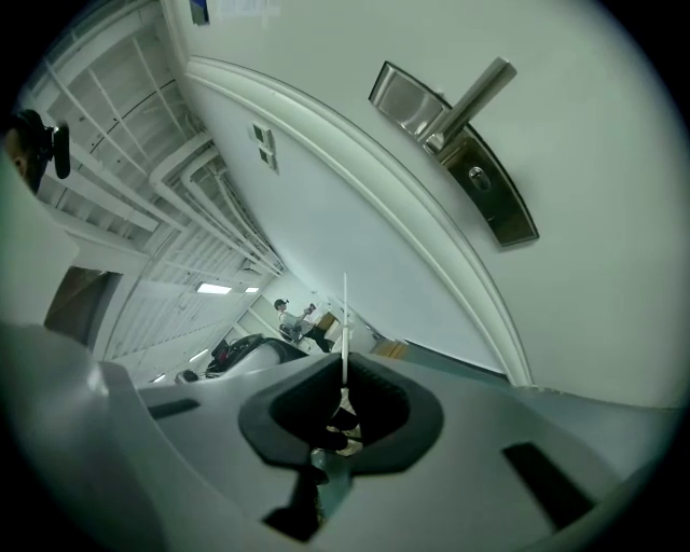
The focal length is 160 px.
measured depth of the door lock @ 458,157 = 16.6 centimetres
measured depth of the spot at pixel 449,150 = 16.6 centimetres
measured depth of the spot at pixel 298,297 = 456.6 centimetres
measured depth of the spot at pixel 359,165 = 29.4 centimetres
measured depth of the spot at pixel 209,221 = 128.4 centimetres
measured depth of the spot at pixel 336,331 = 286.2 centimetres
